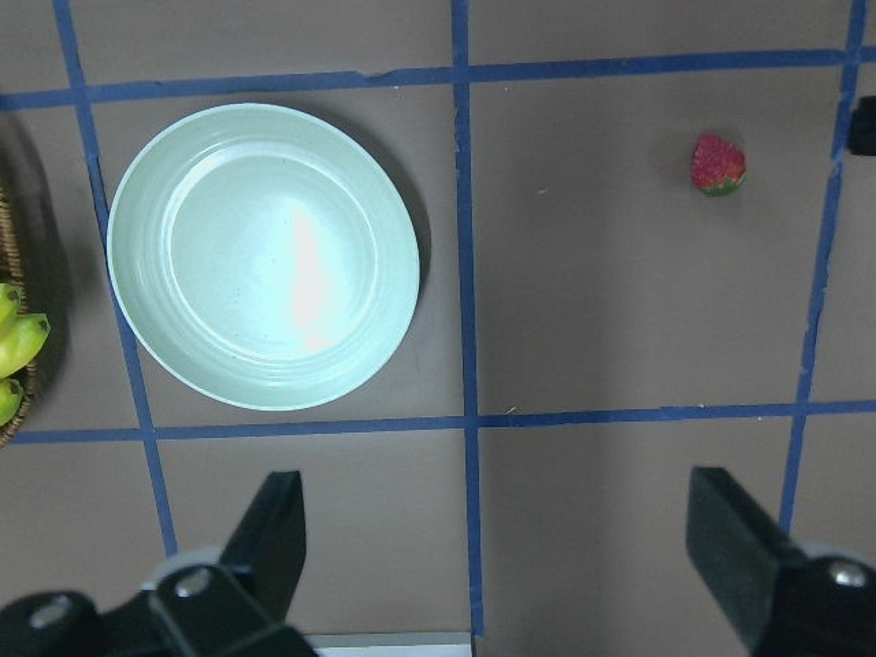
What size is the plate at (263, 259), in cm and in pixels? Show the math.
Physical span ≈ 19.7 cm
Edges: (108, 257), (418, 257)
Span in the image = 418 - 108 = 310 px
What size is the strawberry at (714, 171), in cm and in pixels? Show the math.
Physical span ≈ 3.2 cm
Edges: (704, 192), (729, 143)
Span in the image = √((729 - 704)² + (192 - 143)²) = 55 px
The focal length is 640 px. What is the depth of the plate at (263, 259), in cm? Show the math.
Distance from the camera = focal length × physical span / span in the image = 640 × 19.7 / 310 = 40.7 cm
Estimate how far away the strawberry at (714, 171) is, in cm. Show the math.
Distance from the camera = focal length × physical span / span in the image = 640 × 3.2 / 55 = 37.2 cm
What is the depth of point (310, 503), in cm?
49.2
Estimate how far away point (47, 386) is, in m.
0.46
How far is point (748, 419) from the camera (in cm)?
46.6
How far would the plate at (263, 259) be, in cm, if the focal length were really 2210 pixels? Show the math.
Distance from the camera = focal length × physical span / span in the image = 2210 × 19.7 / 310 = 140.4 cm
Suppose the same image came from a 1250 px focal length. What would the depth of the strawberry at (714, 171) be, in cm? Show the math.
Distance from the camera = focal length × physical span / span in the image = 1250 × 3.2 / 55 = 72.7 cm
